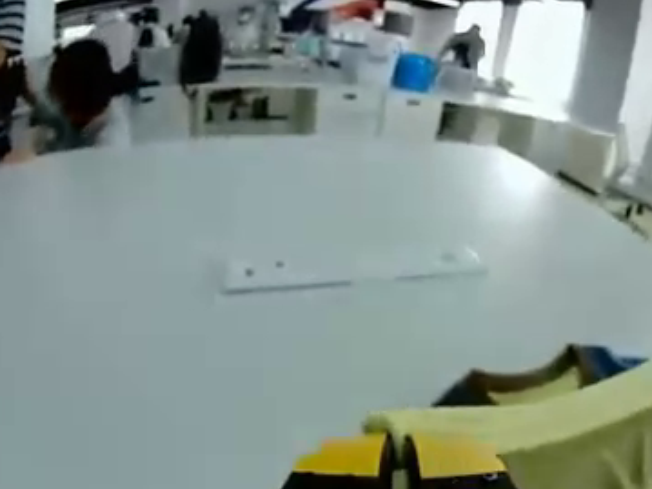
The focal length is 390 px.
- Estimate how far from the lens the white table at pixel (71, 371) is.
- approx. 25 centimetres
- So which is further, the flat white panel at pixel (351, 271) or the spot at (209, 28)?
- the spot at (209, 28)
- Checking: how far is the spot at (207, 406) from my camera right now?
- approx. 24 centimetres
